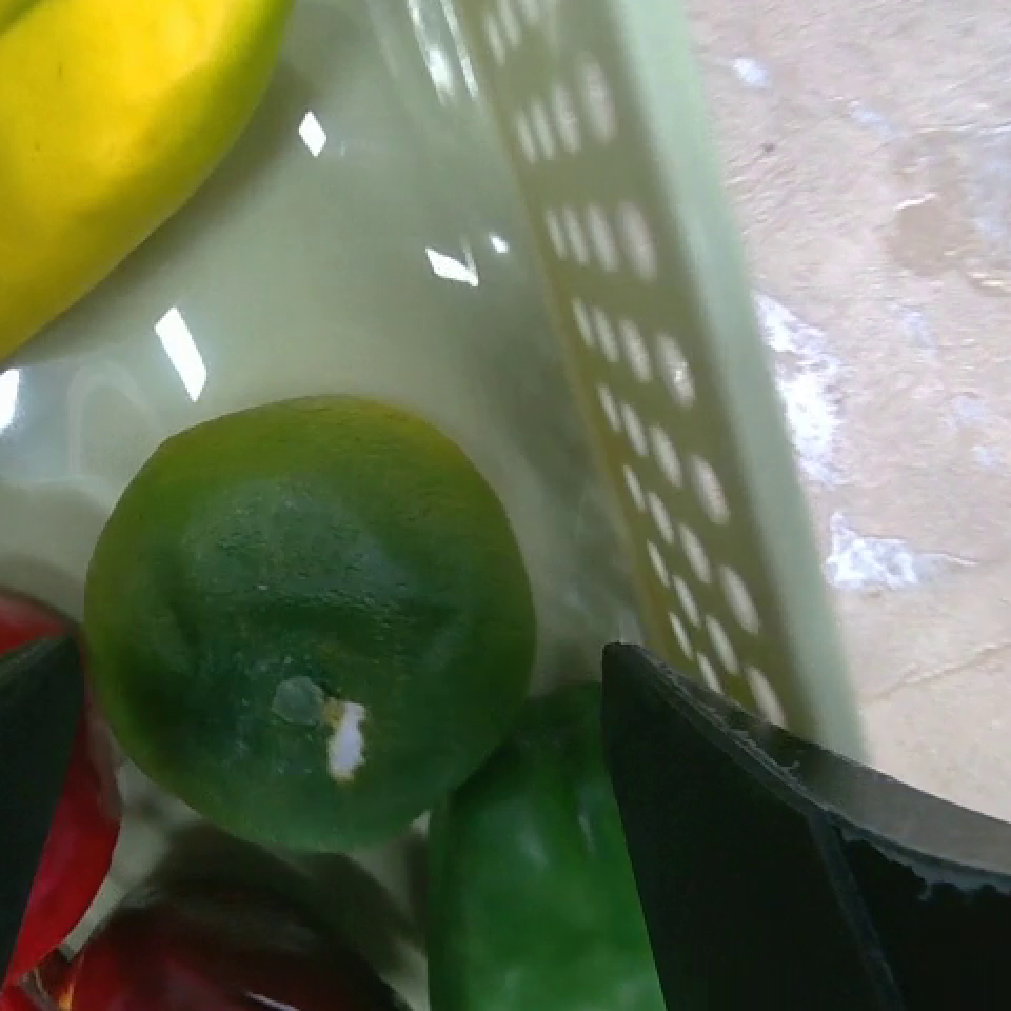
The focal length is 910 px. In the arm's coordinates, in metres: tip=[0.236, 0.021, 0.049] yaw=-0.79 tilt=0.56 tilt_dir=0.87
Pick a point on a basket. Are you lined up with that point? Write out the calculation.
Basket: pixel (321, 253)
Where the gripper would land: (337, 659)
Error right in the image ~ -0.006 m
Error up in the image ~ 0.064 m
Image right, in the arm's axes = (cos(yaw), sin(yaw)) = (cos(-0.79), sin(-0.79)) = (0.704, -0.710)
Image up, in the arm's axes = (-sin(yaw), cos(yaw)) = (0.710, 0.704)
Move = error right * image right + error up * image up = -0.006 * (0.704, -0.710) + 0.064 * (0.710, 0.704) = (0.041, 0.049) m
New position = tip + move = (0.236, 0.021) + (0.041, 0.049) = (0.277, 0.070) m
Distance to move = sqrt(0.041**2 + 0.049**2) = 0.064 m
Lined up (within 0.02 m)? 0.064 >= 0.02, so no
